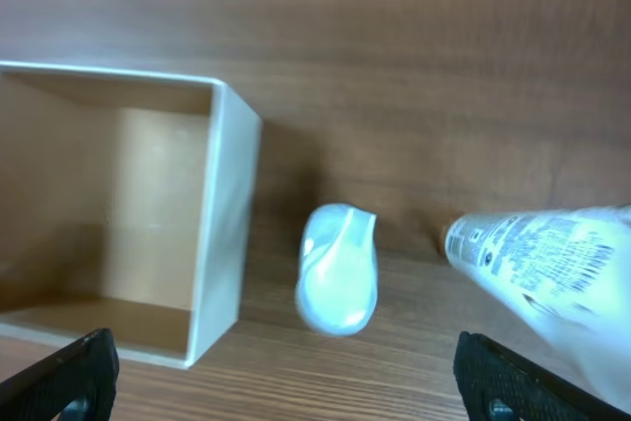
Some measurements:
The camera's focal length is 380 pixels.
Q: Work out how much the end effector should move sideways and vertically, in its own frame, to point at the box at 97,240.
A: It's 18.8 cm to the left and 10.2 cm down in the gripper's frame.
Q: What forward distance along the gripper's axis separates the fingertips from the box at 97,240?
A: 23.7 cm ahead.
